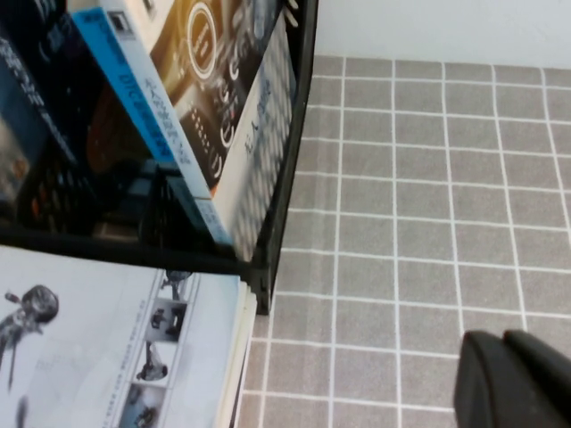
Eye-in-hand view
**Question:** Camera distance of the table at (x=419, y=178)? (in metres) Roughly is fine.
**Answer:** Maybe 0.49 metres.

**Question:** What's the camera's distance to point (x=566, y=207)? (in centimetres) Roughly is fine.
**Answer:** It's roughly 47 centimetres from the lens.

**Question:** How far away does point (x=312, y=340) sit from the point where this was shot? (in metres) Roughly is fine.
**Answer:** Point (x=312, y=340) sits about 0.41 metres away.

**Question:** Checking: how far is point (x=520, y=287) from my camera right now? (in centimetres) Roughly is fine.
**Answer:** It's about 44 centimetres away.

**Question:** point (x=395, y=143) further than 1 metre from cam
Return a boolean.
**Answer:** false

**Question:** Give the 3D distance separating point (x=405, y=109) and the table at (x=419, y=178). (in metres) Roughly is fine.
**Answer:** Close to 0.08 metres.

